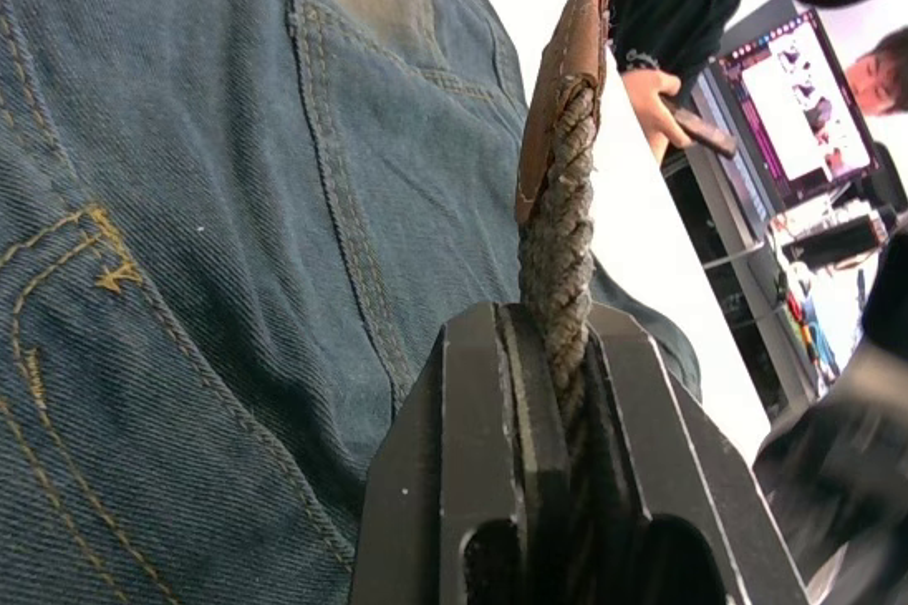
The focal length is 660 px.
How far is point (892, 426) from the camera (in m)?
0.15
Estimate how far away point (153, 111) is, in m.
0.16
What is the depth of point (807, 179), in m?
1.32
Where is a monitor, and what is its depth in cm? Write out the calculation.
Position in the image: (801, 125)
Endpoints: (760, 34), (829, 189)
Size in pixels = √((829 − 760)² + (189 − 34)²) = 170 px
Actual size ≈ 34.0 cm
Depth = focal length × actual size / size in pixels = 660 × 34.0 / 170 = 132.0 cm
